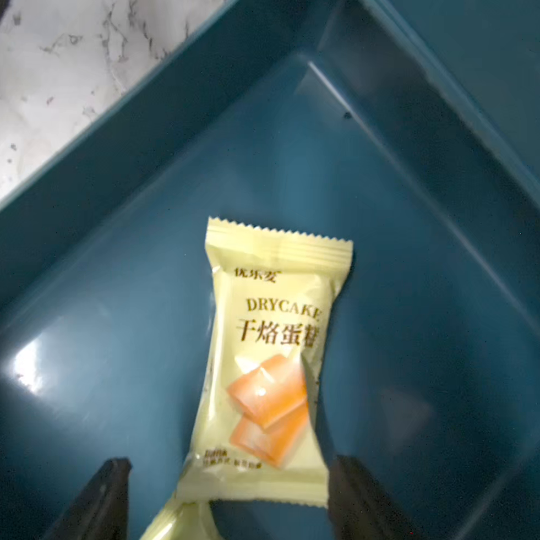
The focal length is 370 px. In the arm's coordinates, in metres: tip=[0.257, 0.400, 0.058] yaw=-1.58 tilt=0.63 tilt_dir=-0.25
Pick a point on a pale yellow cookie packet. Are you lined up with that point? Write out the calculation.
Pale yellow cookie packet: at (278, 271)
Going straight down, the gripper lands at: (207, 450)
Offset right in the picture ≈ 0.025 m
Offset up in the picture ≈ 0.056 m
Picture right, in the arm's axes = (cos(yaw), sin(yaw)) = (cos(-1.58), sin(-1.58)) = (-0.009, -1.000)
Picture up, in the arm's axes = (-sin(yaw), cos(yaw)) = (1.000, -0.009)
Move = offset right · picture right + offset up · picture up = 0.025 · (-0.009, -1.000) + 0.056 · (1.000, -0.009) = (0.056, -0.026) m
New position = tip + move = (0.257, 0.400) + (0.056, -0.026) = (0.313, 0.374) m
Length of the move = √(0.056² + (-0.026)²) = 0.062 m
Lined up (within 0.02 m)? 0.062 ≥ 0.02, so no
